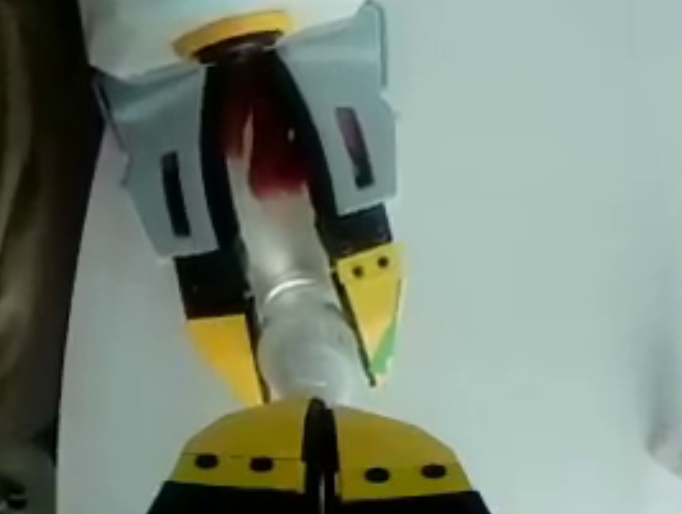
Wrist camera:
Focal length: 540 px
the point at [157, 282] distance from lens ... 22.9 centimetres
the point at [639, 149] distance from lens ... 25.1 centimetres
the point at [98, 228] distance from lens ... 22.3 centimetres
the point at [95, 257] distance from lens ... 22.4 centimetres
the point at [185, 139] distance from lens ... 16.1 centimetres
